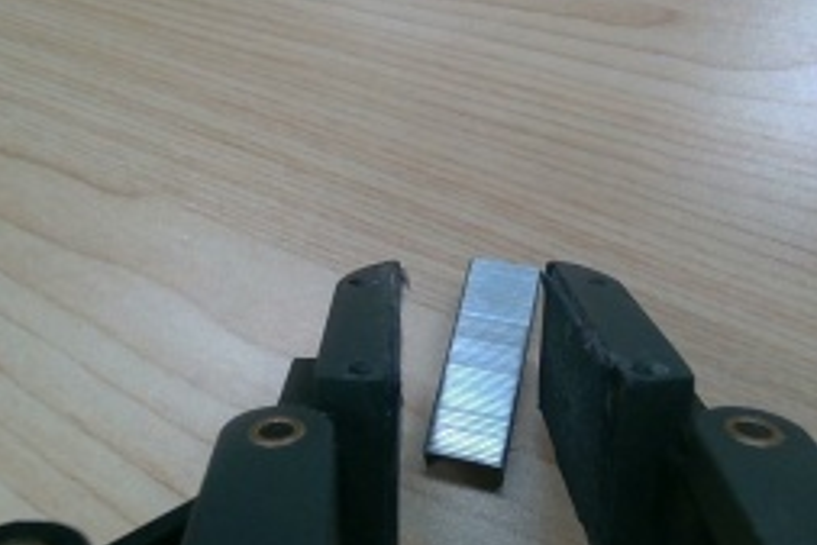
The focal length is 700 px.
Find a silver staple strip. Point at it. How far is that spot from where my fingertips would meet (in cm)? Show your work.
Where the fingertips would meet: at (473, 327), depth ≈ 11.2 cm
Silver staple strip: at (482, 369), depth ≈ 11.4 cm
Ahead = object depth − fingertip depth = 11.4 − 11.2 = 0.2 cm
Right of the fingertips ≈ 0.2 cm
Down from the fingertips ≈ 0.7 cm
Distance = √(ahead² + right² + down²) = √(0.2² + 0.2² + 0.7²) = 0.8 cm
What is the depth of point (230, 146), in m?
0.154
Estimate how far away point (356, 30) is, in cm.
17.1
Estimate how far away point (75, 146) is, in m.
0.158
